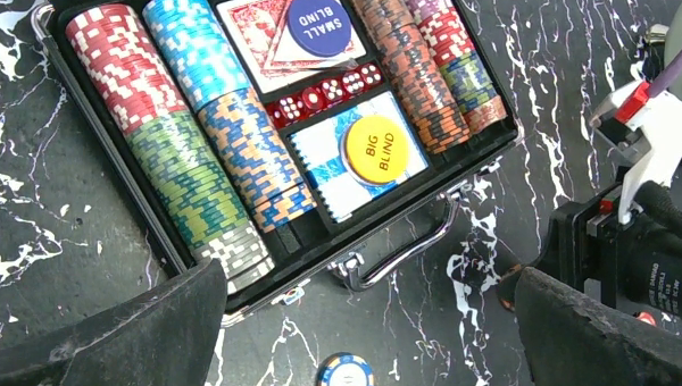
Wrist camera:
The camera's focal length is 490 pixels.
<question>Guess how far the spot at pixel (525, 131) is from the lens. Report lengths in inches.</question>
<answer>18.2 in.</answer>
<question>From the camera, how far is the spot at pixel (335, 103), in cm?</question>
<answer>That's 35.6 cm.</answer>
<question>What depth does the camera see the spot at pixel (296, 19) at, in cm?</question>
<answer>Approximately 34.1 cm.</answer>
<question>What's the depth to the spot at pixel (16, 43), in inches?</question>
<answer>I'd say 11.9 in.</answer>
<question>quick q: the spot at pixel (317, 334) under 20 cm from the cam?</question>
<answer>No</answer>
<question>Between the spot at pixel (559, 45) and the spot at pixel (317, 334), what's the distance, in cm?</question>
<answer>That's roughly 38.9 cm.</answer>
